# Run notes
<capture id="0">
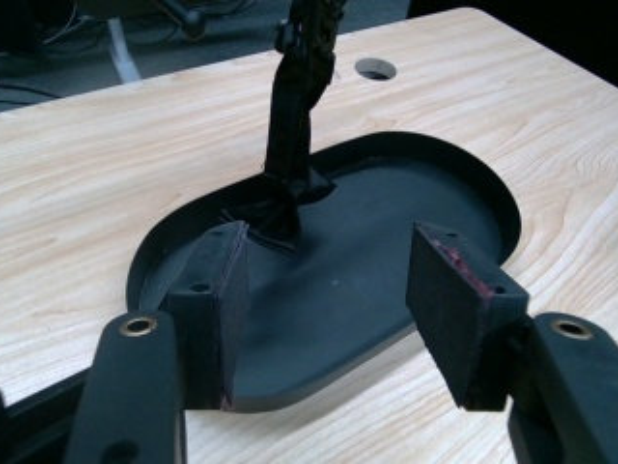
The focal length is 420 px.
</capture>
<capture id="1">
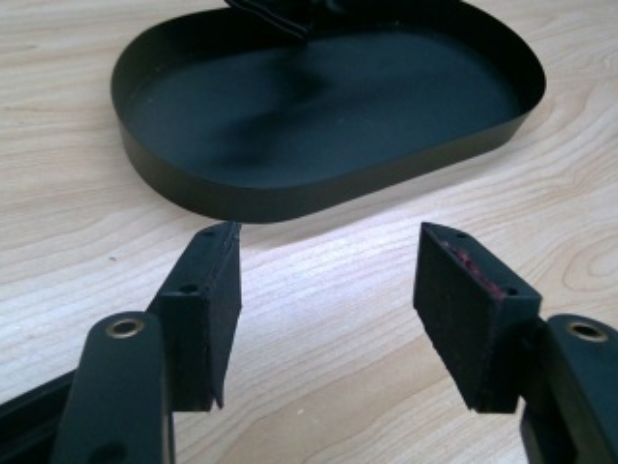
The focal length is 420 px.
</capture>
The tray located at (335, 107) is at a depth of 28.4 cm.
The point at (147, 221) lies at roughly 21.1 cm from the camera.
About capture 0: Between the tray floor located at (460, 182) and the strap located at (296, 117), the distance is 21.3 cm.
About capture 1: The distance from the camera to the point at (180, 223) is 21.4 cm.
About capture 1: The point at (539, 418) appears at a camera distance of 6.8 cm.
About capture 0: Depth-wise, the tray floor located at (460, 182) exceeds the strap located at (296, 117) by 15.9 cm.
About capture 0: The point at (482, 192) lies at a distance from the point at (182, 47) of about 165.0 cm.
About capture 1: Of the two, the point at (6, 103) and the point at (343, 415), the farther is the point at (6, 103).
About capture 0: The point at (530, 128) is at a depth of 44.8 cm.
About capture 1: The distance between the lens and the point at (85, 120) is 24.0 cm.
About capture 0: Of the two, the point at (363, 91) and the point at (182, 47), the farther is the point at (182, 47).
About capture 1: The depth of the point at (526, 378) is 7.4 cm.
